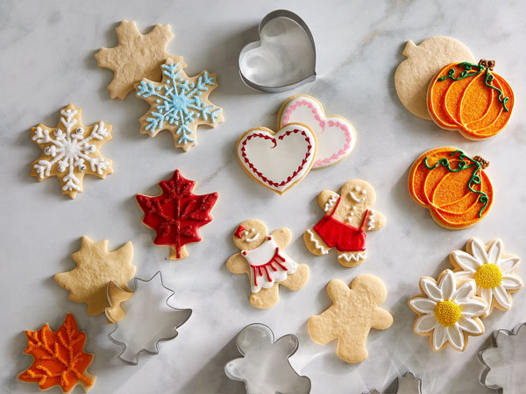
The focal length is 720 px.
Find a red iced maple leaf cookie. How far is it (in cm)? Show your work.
Position in the image: (177, 214)
Endpoints: (173, 259), (178, 170)
Span in pixels = sqrt((178 - 173)**2 + (259 - 170)**2) = 89 px
True span ~ 8.2 cm
Distance from the camera = focal length * true span / span in pixels = 720 * 8.2 / 89 = 66.3 cm
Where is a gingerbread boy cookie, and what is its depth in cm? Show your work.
Position in the image: (266, 263)
Endpoints: (244, 221), (279, 299)
Span in pixels = sqrt((279 - 244)**2 + (299 - 221)**2) = 85 px
True span ~ 7.8 cm
Distance from the camera = focal length * true span / span in pixels = 720 * 7.8 / 85 = 66.1 cm
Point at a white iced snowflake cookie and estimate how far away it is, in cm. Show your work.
Position in the image: (71, 151)
Endpoints: (40, 180), (99, 121)
Span in pixels = sqrt((99 - 40)**2 + (180 - 121)**2) = 83 px
True span ~ 7.6 cm
Distance from the camera = focal length * true span / span in pixels = 720 * 7.6 / 83 = 65.9 cm
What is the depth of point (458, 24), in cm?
66.4
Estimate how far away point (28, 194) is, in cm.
66.5
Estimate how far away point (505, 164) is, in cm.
66.9
